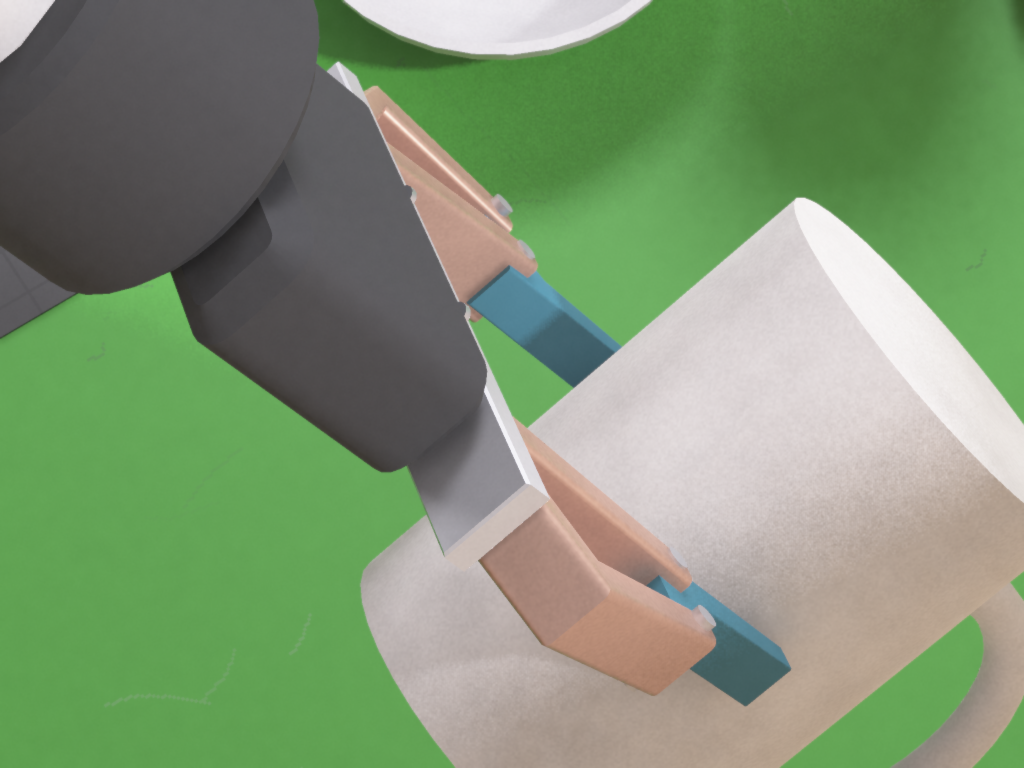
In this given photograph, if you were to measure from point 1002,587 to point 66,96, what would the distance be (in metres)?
0.21

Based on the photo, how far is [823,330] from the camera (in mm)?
628

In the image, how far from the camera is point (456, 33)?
898 mm

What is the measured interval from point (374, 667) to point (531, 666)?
213 mm

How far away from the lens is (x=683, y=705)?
2.105 ft

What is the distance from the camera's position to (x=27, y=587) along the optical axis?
859 millimetres

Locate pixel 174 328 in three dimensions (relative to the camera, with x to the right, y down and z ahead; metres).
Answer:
(-0.083, -0.014, 0.883)

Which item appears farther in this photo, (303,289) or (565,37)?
(565,37)

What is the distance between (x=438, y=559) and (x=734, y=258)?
0.08 metres

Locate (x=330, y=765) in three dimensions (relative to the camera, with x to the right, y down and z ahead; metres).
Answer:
(-0.043, 0.090, 0.844)

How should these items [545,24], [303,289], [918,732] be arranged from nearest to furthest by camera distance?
[303,289] < [918,732] < [545,24]

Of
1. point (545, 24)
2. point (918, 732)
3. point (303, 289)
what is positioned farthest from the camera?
point (545, 24)

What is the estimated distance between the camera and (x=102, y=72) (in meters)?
0.53

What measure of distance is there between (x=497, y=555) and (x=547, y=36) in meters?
0.34

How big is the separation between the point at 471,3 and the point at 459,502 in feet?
1.17

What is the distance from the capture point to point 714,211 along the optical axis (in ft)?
2.93

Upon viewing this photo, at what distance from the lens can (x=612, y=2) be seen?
2.948 feet

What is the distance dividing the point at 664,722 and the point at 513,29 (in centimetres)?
30.1

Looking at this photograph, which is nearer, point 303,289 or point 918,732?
point 303,289

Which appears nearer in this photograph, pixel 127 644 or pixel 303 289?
pixel 303 289

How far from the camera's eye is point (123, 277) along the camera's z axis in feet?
1.83

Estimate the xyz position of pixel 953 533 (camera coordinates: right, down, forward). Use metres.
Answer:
(0.078, 0.026, 0.632)

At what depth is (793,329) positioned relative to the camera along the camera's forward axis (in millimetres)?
631
